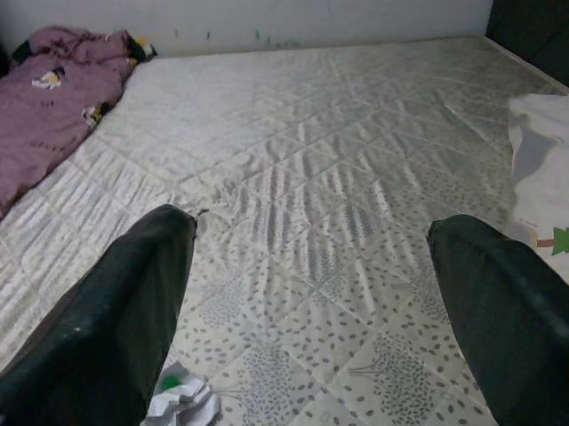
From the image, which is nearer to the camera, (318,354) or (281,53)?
(318,354)

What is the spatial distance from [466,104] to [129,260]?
40.31 inches

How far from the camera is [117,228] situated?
648 mm

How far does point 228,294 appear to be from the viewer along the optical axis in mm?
519

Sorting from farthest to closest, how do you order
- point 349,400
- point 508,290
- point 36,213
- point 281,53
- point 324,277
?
point 281,53, point 36,213, point 324,277, point 349,400, point 508,290

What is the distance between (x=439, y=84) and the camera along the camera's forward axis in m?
1.02

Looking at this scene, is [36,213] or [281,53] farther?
[281,53]

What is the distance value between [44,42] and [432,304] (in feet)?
4.93

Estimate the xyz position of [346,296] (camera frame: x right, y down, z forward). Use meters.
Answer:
(0.087, 0.119, 0.502)

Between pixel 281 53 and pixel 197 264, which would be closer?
pixel 197 264

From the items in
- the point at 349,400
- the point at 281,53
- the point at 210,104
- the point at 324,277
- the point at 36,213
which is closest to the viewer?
the point at 349,400

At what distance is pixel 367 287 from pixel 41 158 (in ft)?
2.56

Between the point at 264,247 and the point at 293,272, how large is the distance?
0.237 ft

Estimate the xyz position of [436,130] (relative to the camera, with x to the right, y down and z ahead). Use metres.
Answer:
(0.350, -0.184, 0.827)

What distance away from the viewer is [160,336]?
0.08 meters

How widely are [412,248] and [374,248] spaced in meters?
0.06

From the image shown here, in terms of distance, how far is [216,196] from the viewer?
69.7cm

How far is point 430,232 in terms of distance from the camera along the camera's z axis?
105mm

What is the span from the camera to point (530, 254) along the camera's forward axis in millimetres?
72

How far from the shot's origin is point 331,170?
2.410 feet

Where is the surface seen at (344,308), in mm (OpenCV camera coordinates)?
(82, 131, 487)

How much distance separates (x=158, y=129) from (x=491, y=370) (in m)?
0.96

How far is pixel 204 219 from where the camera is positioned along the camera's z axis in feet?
2.12
